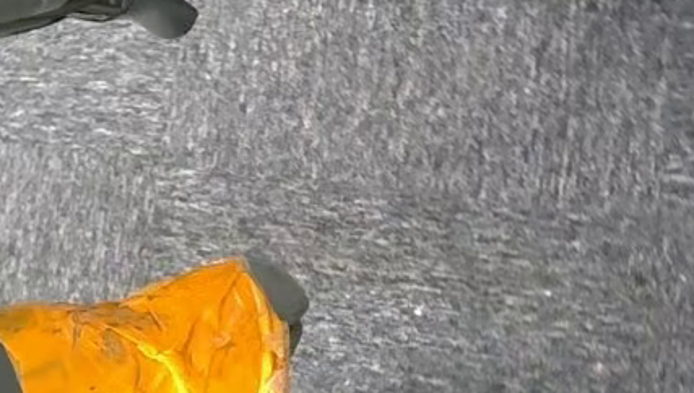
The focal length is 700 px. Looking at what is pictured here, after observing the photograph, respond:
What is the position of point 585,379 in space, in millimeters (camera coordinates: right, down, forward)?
(220, 170, 681)

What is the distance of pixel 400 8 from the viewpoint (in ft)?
2.473

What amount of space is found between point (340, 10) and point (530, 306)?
14.63 inches

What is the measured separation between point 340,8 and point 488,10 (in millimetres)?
162

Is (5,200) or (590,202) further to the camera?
(5,200)

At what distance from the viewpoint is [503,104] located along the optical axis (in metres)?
0.712

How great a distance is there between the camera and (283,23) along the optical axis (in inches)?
31.61

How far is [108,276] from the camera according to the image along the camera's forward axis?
0.889 metres

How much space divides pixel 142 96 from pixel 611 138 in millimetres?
551

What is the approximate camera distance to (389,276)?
0.750 meters

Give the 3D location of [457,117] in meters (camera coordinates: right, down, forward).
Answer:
(0.111, -0.081, 0.729)

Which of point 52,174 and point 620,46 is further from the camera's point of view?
point 52,174

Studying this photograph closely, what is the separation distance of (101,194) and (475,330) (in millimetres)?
503

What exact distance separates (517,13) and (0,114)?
2.383 ft

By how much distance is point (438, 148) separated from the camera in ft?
2.412

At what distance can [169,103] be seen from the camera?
86.0 cm

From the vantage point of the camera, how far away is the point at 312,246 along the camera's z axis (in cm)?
78.3

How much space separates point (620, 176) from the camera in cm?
67.3

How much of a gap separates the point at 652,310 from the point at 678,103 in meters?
0.189

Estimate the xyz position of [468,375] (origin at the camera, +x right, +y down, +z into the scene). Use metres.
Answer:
(0.119, 0.179, 0.718)
